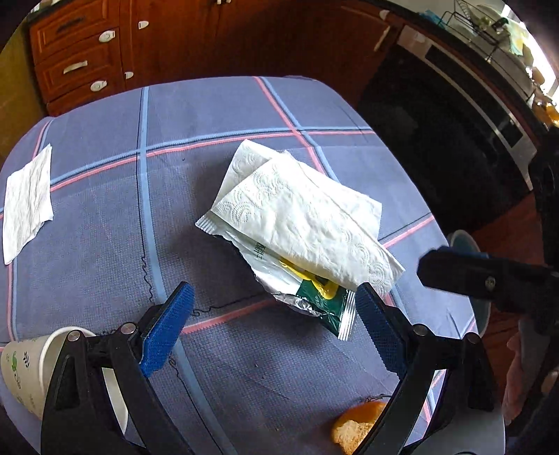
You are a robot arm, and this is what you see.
> What's the camera's distance to the point at [396, 341] in inches?
2.5
> What's the camera's distance to the point at [218, 240] in inches?
5.7
> What's the camera's distance to the point at [300, 182] in inches?
5.5
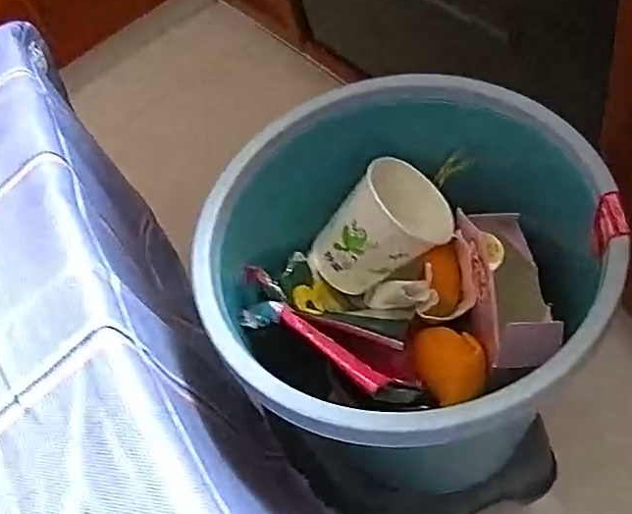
> What's the camera's distance to the point at [505, 174] in inches?
14.6
> What's the camera's distance to the point at [1, 260] in inches?
11.8
> What's the camera's distance to the point at [41, 161] in inches?
13.5
